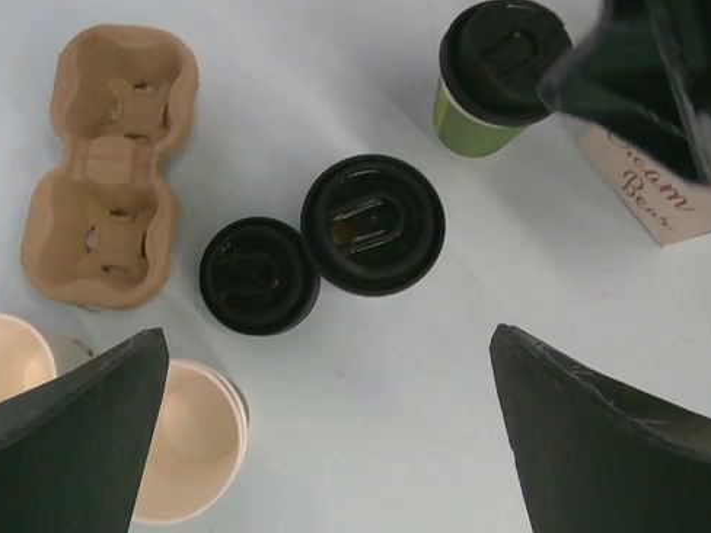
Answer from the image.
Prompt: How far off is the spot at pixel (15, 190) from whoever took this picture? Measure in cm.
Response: Roughly 45.6 centimetres

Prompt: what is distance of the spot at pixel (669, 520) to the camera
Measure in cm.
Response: Roughly 7.3 centimetres

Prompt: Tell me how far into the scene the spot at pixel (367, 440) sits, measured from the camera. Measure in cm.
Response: Roughly 43.2 centimetres

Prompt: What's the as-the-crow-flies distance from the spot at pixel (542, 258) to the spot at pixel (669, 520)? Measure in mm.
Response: Roughly 407 millimetres

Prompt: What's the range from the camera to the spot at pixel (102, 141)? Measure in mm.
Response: Roughly 409 millimetres

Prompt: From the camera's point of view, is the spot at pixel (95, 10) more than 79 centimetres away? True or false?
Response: False

